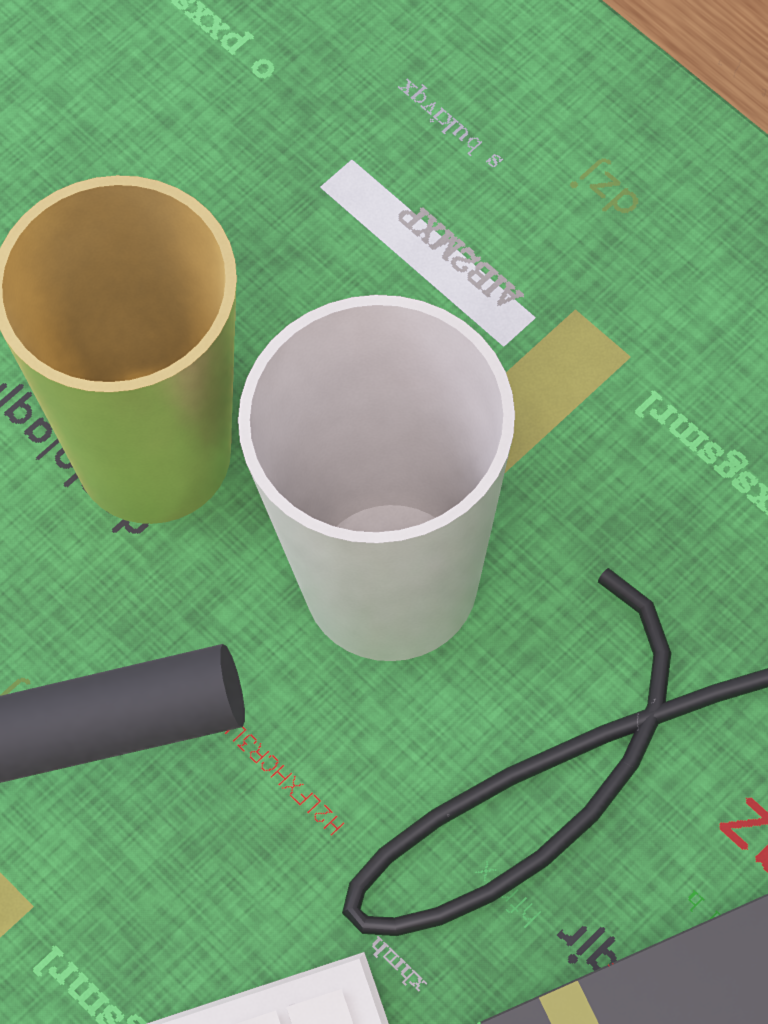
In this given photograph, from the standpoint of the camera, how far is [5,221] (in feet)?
3.419

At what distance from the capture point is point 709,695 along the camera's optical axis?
3.152ft

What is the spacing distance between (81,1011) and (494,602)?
17.1cm

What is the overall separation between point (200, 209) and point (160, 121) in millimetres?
146

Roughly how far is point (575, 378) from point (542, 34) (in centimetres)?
12.4

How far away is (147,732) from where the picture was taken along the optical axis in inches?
33.22

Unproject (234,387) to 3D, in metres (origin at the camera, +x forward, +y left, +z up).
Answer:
(1.015, 0.046, 0.038)

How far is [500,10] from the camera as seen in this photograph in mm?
1068

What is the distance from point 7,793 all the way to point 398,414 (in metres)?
0.158

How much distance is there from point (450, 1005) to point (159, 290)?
8.75 inches

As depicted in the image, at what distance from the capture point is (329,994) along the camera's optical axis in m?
0.916

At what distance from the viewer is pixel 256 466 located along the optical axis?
2.892 feet

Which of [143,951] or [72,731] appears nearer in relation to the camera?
[72,731]

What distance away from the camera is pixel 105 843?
3.131 ft

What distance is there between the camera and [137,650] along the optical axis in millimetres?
979

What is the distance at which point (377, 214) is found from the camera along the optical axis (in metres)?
1.038

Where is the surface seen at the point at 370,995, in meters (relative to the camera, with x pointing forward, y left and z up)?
(0.918, 0.004, -0.134)

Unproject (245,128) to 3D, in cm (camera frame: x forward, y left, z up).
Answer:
(105.3, 4.4, 12.2)

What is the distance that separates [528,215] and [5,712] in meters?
0.276

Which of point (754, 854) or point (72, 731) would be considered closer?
point (72, 731)
